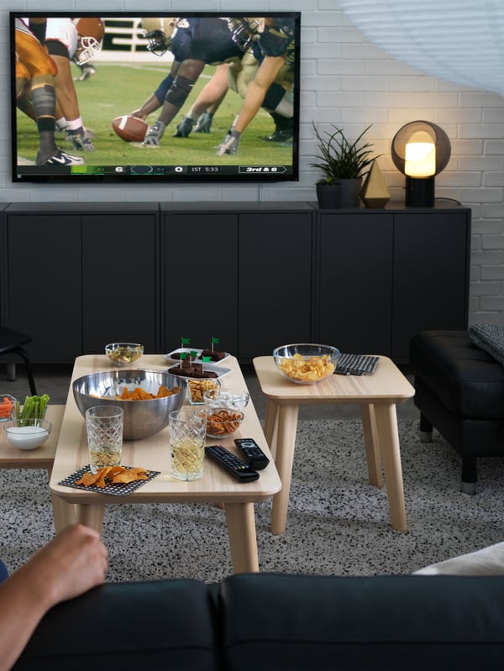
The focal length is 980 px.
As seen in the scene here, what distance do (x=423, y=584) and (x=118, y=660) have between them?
1.22 ft

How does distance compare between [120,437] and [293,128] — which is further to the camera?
[293,128]

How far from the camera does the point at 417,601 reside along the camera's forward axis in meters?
1.14

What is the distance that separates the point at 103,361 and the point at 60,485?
119 centimetres

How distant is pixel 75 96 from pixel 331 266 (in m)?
1.68

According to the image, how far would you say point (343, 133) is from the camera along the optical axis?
5.54 meters

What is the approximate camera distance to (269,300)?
5.23m

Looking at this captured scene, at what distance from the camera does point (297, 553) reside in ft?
10.1

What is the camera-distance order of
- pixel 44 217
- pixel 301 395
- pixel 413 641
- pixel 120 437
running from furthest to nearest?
pixel 44 217, pixel 301 395, pixel 120 437, pixel 413 641

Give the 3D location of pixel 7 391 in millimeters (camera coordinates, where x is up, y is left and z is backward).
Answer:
(-285, 1242, -4988)

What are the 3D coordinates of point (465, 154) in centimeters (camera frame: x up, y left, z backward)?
(103, -122, -560)

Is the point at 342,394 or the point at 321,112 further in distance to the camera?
the point at 321,112

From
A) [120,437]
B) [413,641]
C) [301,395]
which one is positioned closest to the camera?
[413,641]

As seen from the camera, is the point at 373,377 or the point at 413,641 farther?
the point at 373,377

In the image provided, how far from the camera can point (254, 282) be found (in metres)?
5.21

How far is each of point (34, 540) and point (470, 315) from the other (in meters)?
3.38

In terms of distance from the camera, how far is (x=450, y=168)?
5617mm

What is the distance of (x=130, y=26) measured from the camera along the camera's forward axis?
534 cm

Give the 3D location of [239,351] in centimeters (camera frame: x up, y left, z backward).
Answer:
(-9, 7, -527)

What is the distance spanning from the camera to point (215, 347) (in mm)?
5230

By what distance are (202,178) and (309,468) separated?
2241 millimetres

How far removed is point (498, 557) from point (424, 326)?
388cm

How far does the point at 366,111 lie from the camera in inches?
217
